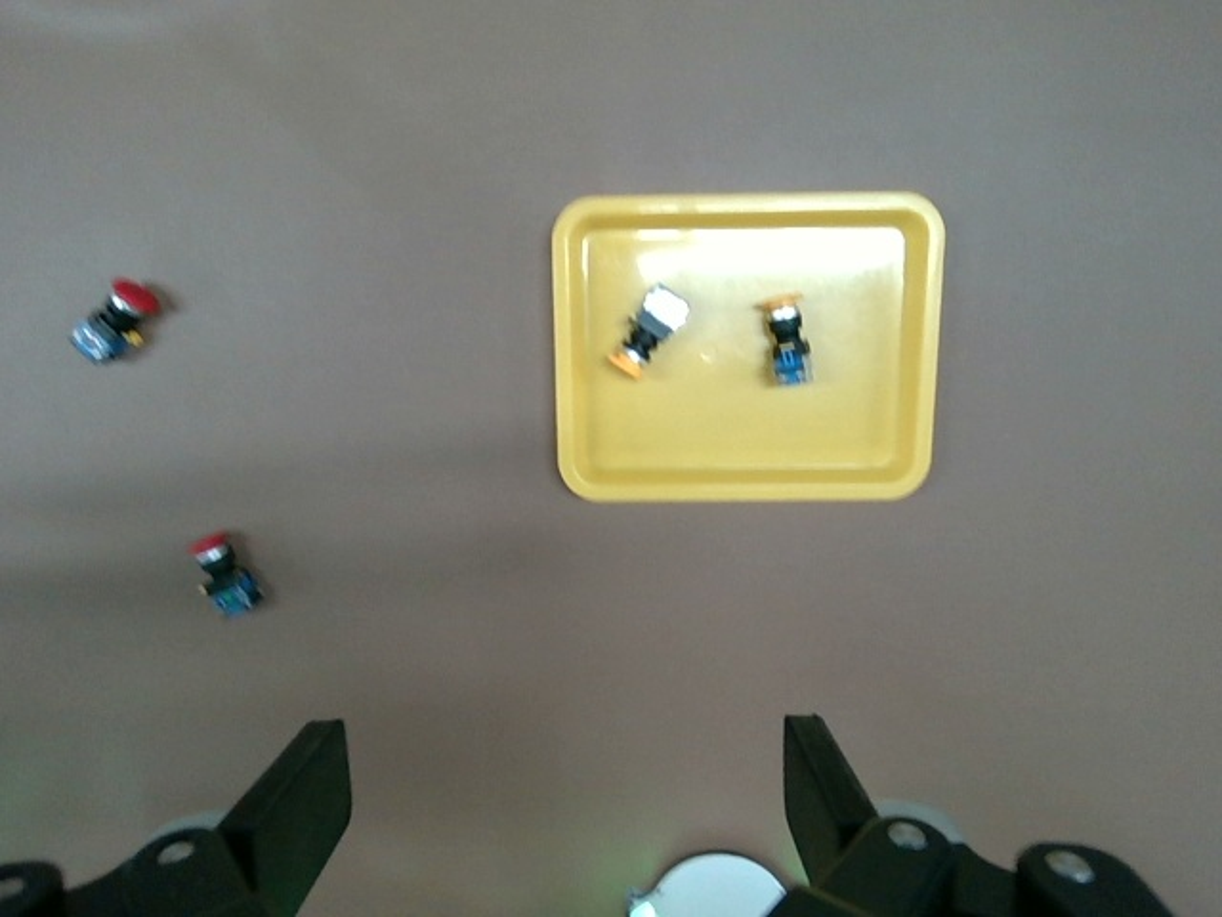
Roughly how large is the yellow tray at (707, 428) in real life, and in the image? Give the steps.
Physical size ≈ 33.4 cm
Edges: (555, 350), (935, 345)
Size in the image = sqrt((935 - 555)^2 + (350 - 345)^2) = 380 px
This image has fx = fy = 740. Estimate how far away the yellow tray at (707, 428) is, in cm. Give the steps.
Depth = focal length * physical size / size in the image = 740 * 33.4 / 380 = 65.0 cm
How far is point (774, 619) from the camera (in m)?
0.716
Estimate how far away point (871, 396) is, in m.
0.673
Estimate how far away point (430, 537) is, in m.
0.718
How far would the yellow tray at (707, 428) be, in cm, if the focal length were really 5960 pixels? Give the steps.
Depth = focal length * physical size / size in the image = 5960 * 33.4 / 380 = 523.9 cm
